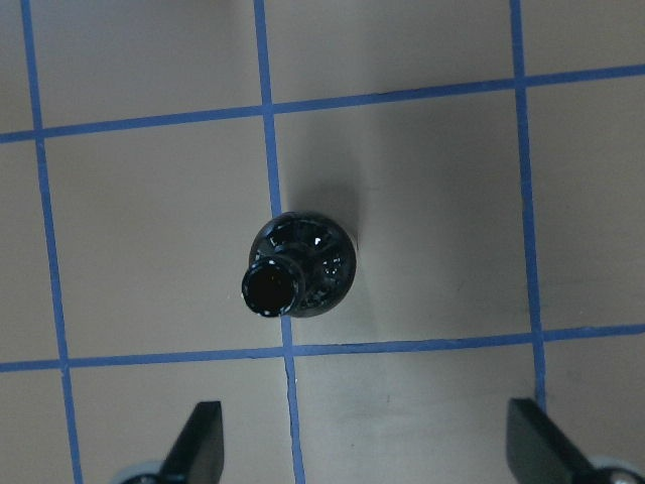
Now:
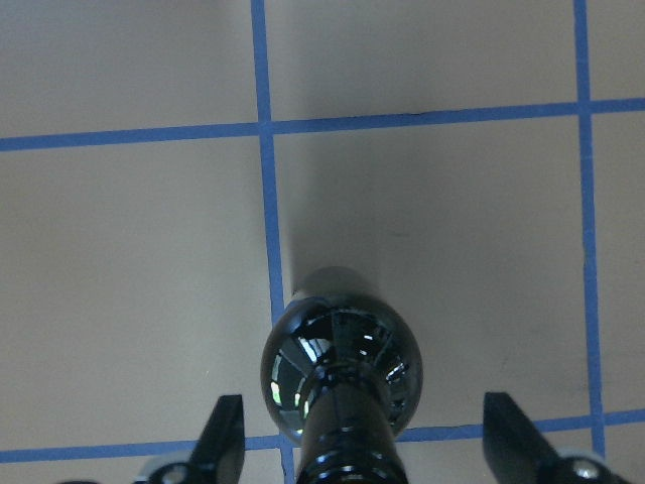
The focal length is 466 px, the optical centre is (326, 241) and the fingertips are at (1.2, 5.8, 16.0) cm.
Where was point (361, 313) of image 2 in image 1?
[317, 223]
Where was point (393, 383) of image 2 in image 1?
[331, 269]
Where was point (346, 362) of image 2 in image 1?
[298, 243]
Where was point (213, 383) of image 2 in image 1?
[232, 306]
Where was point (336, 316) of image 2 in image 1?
[298, 223]
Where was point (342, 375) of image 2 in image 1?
[292, 249]
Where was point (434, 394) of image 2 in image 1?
[403, 314]
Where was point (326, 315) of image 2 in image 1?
[291, 222]
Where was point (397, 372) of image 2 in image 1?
[335, 262]
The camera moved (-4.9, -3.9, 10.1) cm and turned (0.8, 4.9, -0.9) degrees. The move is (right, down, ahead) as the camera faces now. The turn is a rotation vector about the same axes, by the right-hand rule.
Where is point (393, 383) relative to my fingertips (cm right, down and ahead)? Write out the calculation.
Match in image 1: (331, 269)
Lens distortion: small
With the camera's turn undone = (331, 269) rotated by (-0.8, -4.9, 0.9) degrees = (291, 275)
Parallax in y = 275 - 383 = -108 px
Pixels from centre = 275 - 241 = 34 px
Depth = (focal length * move down - pixels from centre * move ahead) / parallax = (466 * (-3.9) - 34 * 10.1) / (-108) = (-1817.4 - 343.4) / (-108) = -2160.8 / (-108) = 20.0 cm
Right of the camera = (x - centre x) * depth / focal length = (393 - 326) * 20.0 / 466 = 2.9 cm
Down from the camera = (y - centre y) * depth / focal length = (383 - 241) * 20.0 / 466 = 6.1 cm
Offset = (right, down, depth) - fingertips = (2.9, 6.1, 20.0) - (1.2, 5.8, 16.0) = (1.7, 0.3, 4.0) cm
If I closed now, would that point be between the fingertips? no
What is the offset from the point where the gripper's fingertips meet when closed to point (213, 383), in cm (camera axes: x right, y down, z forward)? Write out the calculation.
Match in image 1: (232, 306)
Lens distortion: small
With the camera's turn undone = (232, 306) rotated by (-0.8, -4.9, 0.9) degrees = (188, 312)
Parallax in y = 312 - 383 = -71 px
Pixels from centre = 312 - 241 = 71 px
Depth = (focal length * move down - pixels from centre * move ahead) / parallax = (466 * (-3.9) - 71 * 10.1) / (-71) = (-1817.4 - 717.1) / (-71) = -2534.5 / (-71) = 35.7 cm
Right of the camera = (x - centre x) * depth / focal length = (213 - 326) * 35.7 / 466 = -8.7 cm
Down from the camera = (y - centre y) * depth / focal length = (383 - 241) * 35.7 / 466 = 10.9 cm
Offset = (right, down, depth) - fingertips = (-8.7, 10.9, 35.7) - (1.2, 5.8, 16.0) = (-9.9, 5.1, 19.7) cm
If I closed now, would that point be between the fingertips? no
